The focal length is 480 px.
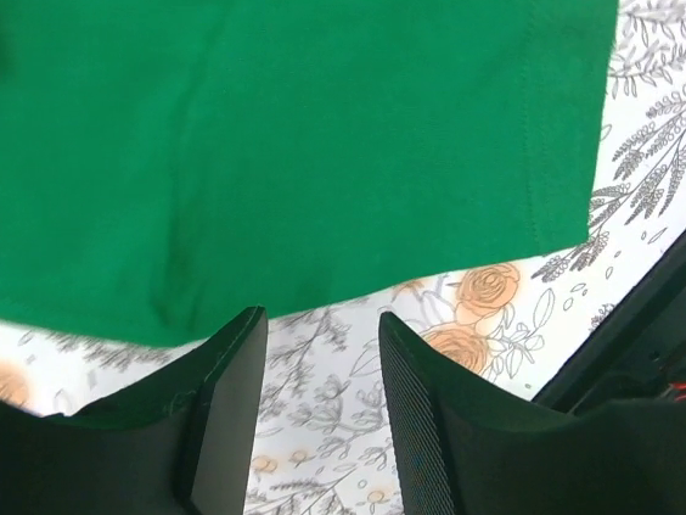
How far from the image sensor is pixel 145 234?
6.79 inches

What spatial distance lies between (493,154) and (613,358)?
129 millimetres

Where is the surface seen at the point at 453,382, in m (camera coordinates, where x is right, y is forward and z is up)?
(0.020, 0.088, -0.023)

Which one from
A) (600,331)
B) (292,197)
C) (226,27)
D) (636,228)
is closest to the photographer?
(226,27)

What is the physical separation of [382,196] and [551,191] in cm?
6.6

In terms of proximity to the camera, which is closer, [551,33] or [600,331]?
[551,33]

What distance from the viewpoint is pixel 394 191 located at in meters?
0.179

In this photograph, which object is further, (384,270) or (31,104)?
(384,270)

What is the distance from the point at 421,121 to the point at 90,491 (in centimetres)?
15.1

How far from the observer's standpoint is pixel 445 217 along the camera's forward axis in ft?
0.608

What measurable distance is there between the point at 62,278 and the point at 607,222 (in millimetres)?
219

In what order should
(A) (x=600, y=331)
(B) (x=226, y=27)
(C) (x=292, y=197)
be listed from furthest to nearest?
(A) (x=600, y=331) → (C) (x=292, y=197) → (B) (x=226, y=27)

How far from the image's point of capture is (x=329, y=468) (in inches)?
9.73

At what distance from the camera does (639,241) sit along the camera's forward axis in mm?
206

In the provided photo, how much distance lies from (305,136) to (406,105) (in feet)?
0.120

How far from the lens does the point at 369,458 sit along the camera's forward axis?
24.8 cm

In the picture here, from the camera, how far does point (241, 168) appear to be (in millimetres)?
167

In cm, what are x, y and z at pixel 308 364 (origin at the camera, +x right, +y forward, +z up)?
(-1.6, 21.5, -4.8)

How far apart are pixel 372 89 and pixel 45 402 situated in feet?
0.636

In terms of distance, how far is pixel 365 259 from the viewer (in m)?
0.190

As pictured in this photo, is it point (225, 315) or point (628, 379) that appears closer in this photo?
point (225, 315)

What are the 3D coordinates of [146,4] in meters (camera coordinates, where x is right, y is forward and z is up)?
(-0.060, 0.142, 0.077)

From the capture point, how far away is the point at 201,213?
17.2 cm
